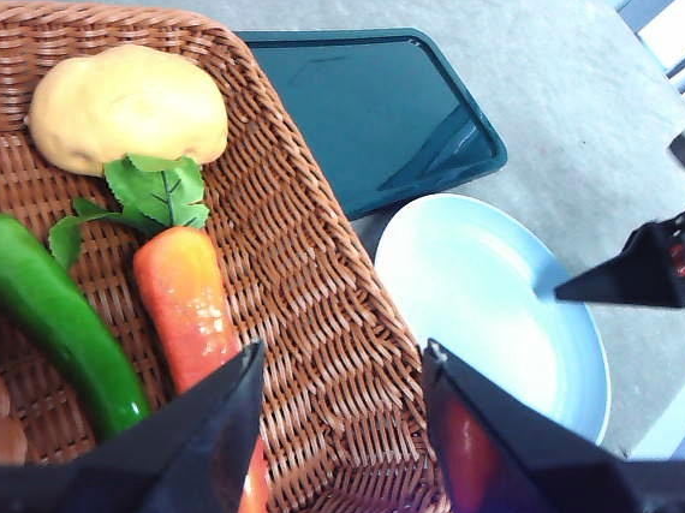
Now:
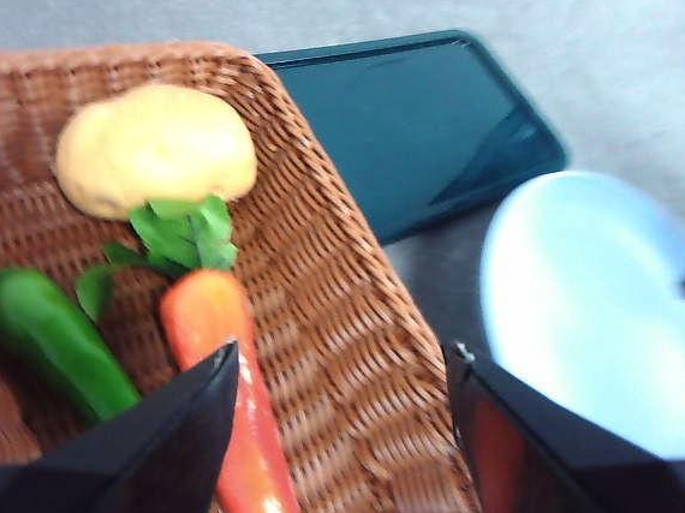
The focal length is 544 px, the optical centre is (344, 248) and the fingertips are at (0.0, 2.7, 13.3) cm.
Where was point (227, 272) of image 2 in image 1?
[200, 229]
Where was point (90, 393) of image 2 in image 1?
[67, 336]
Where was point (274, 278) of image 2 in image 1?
[239, 243]
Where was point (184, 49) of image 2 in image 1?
[161, 15]
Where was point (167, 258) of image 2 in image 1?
[141, 213]
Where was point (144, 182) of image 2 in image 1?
[123, 137]
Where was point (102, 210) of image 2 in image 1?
[74, 164]
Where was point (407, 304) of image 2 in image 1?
[370, 269]
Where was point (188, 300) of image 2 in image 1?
[164, 253]
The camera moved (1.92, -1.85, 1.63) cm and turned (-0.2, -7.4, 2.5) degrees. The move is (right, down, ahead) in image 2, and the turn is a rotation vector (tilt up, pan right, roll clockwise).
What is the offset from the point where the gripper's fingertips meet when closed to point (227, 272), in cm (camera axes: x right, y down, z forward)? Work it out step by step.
Match in image 1: (200, 229)
Lens distortion: small
Corrected for the turn = (200, 229) rotated by (0.2, 7.4, -2.5) degrees = (272, 232)
Parallax in x = 272 − 227 = 45 px
Pixels from centre = 272 − 344 = -72 px
Depth = (focal length × move right − pixels from centre × move ahead) / parallax = (544 × 1.92 − (-72) × 1.63) / 45 = (1044.48 − (-117.36)) / 45 = 1161.84 / 45 = 25.8 cm
Right of the camera = (x − centre x) × depth / focal length = (227 − 344) × 25.8 / 544 = -5.5 cm
Down from the camera = (y − centre y) × depth / focal length = (272 − 248) × 25.8 / 544 = 1.1 cm
From the fingertips = (right, down, depth) − fingertips = (-5.5, 1.1, 25.8) − (0.0, 2.7, 13.3) = (-5.5, -1.6, 12.5) cm
Between the fingers? no
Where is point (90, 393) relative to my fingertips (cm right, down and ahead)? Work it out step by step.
Match in image 1: (67, 336)
Lens distortion: small
Corrected for the turn = (67, 336) rotated by (0.2, 7.4, -2.5) degrees = (154, 339)
Parallax in x = 154 − 90 = 64 px
Pixels from centre = 154 − 344 = -190 px
Depth = (focal length × move right − pixels from centre × move ahead) / parallax = (544 × 1.92 − (-190) × 1.63) / 64 = (1044.48 − (-309.7)) / 64 = 1354.18 / 64 = 21.2 cm
Right of the camera = (x − centre x) × depth / focal length = (90 − 344) × 21.2 / 544 = -9.9 cm
Down from the camera = (y − centre y) × depth / focal length = (393 − 248) × 21.2 / 544 = 5.7 cm
From the fingertips = (right, down, depth) − fingertips = (-9.9, 5.7, 21.2) − (0.0, 2.7, 13.3) = (-9.9, 3.0, 7.9) cm
Between the fingers? no
